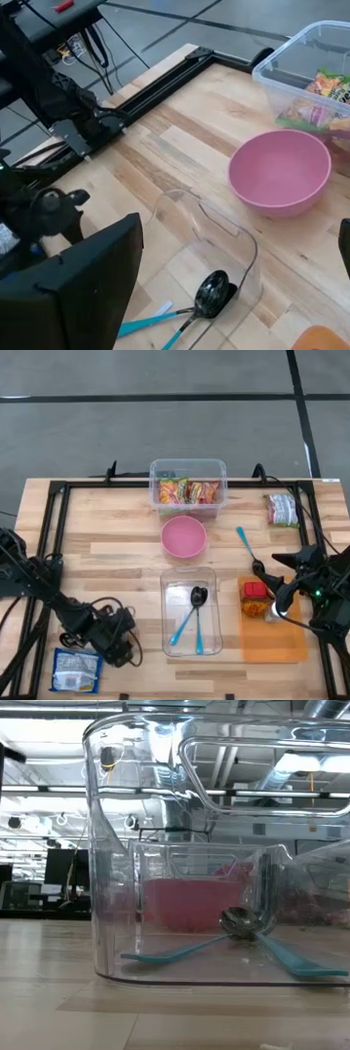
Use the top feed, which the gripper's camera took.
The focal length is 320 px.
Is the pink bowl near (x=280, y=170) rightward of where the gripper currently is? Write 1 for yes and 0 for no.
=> 1
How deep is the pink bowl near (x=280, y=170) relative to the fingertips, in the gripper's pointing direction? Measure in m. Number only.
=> 0.397
